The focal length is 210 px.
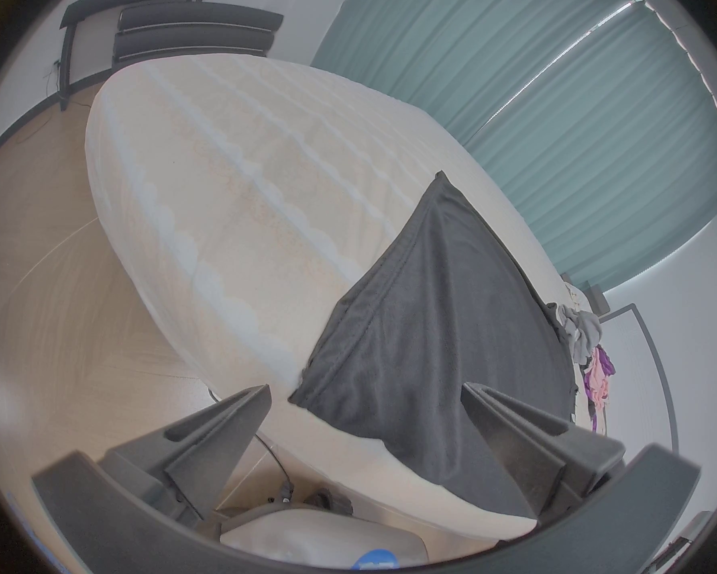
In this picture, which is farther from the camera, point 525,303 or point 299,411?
point 525,303

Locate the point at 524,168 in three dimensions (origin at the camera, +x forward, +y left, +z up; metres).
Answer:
(1.090, -1.155, 0.837)

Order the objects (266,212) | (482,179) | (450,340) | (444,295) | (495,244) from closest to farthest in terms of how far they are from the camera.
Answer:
(266,212), (450,340), (444,295), (495,244), (482,179)

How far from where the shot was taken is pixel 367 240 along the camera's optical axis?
17.6 centimetres

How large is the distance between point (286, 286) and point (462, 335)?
157mm

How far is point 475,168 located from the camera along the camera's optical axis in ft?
2.610

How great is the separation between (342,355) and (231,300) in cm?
7.0

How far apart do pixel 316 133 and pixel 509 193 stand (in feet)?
5.354

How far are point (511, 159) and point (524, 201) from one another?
32.3cm

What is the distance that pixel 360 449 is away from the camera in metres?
0.110

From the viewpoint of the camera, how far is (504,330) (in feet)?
0.751

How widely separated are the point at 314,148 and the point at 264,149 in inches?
2.33

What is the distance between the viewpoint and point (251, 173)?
142mm

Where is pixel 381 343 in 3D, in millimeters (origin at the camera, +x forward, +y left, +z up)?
(133, -15, -37)

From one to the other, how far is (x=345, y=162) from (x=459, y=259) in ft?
0.588

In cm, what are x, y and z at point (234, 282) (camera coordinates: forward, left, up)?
(10.9, 7.0, 0.2)

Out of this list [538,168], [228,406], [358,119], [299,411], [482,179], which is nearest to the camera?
[228,406]

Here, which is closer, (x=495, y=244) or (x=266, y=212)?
(x=266, y=212)

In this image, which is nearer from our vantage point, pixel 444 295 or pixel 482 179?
pixel 444 295

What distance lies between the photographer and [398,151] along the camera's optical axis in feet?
1.052

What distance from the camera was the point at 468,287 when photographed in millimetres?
223

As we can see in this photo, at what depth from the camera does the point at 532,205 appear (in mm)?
1190

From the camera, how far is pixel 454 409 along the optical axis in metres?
0.138
